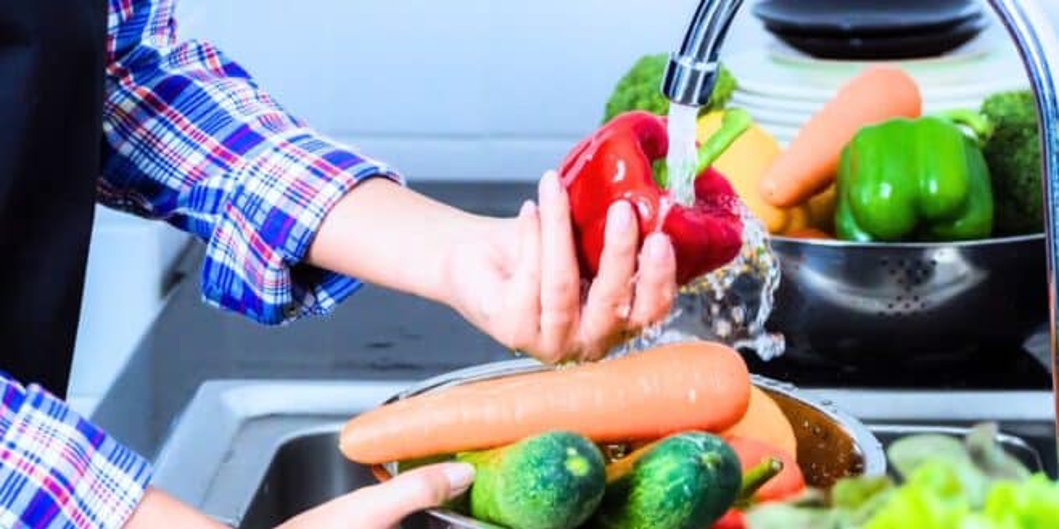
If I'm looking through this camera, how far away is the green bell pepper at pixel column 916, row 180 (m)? Somewhere near 1.747 m.
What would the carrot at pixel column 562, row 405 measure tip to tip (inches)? It's 8.2 in long.
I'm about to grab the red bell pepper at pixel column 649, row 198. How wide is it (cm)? Around 9.2 cm, I'd say.
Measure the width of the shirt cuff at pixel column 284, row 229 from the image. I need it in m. That'd be about 0.105 m.
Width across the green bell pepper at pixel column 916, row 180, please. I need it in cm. I'd put it at 9.2 cm.
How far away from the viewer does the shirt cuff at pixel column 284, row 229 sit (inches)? Looks like 61.7 in.
